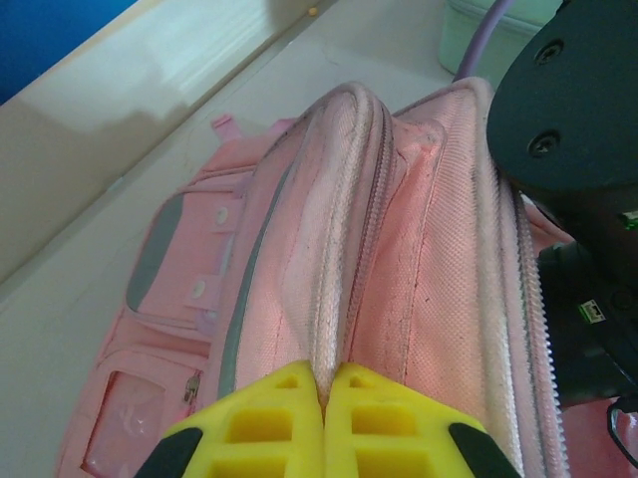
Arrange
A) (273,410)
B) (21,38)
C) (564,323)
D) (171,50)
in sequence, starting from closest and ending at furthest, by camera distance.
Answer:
1. (273,410)
2. (564,323)
3. (21,38)
4. (171,50)

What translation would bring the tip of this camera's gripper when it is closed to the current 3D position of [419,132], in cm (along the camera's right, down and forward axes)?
(2.8, -6.6, 2.2)

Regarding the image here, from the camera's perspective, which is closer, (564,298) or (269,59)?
(564,298)

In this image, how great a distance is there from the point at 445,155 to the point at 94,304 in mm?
413

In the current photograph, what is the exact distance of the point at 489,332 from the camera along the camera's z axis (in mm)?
84

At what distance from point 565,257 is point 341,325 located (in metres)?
0.094

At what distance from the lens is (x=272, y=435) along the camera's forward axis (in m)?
0.072

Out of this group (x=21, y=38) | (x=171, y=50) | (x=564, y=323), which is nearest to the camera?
(x=564, y=323)

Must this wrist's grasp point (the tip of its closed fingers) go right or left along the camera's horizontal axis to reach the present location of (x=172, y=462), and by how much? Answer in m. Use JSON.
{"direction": "left", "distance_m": 0.022}

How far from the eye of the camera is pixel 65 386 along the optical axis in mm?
372

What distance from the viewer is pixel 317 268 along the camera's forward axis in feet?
0.313

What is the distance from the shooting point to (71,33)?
369 mm

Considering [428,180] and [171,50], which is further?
[171,50]

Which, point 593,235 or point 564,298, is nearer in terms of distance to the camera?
point 593,235

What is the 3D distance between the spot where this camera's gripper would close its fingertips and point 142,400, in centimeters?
27.0

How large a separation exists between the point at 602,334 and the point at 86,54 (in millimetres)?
469

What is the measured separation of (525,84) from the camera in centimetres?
9.5

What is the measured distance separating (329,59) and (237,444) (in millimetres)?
503

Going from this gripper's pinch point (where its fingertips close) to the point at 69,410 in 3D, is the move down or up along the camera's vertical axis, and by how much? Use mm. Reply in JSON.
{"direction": "down", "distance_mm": 125}

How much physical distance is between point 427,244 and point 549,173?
0.032 meters

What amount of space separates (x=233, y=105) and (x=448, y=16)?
0.859 feet

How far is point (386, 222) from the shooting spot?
10.9 cm

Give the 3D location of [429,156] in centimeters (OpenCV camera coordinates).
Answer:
(3.1, -2.3, 11.0)

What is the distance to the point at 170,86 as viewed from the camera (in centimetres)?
47.2

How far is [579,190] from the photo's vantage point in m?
0.074

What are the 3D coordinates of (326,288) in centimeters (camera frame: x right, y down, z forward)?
(0.2, 1.1, 9.0)

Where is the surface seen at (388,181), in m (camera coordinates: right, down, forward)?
(0.019, -0.016, 0.108)
